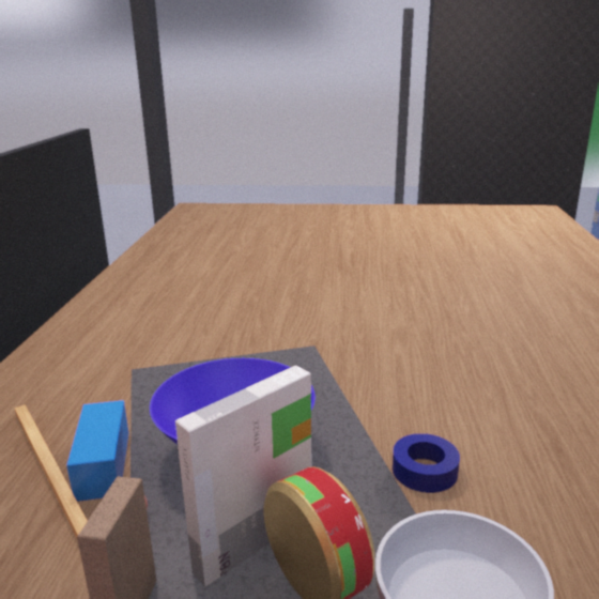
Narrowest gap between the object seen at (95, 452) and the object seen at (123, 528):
9 centimetres
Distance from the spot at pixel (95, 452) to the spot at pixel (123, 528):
15 centimetres
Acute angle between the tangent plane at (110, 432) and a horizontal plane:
0 degrees
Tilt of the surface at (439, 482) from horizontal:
90 degrees
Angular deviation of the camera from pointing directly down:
67 degrees
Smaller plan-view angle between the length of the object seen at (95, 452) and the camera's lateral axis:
80 degrees
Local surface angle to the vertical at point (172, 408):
37 degrees
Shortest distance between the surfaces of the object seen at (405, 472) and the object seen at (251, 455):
8 centimetres
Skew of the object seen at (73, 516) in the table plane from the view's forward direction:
35 degrees
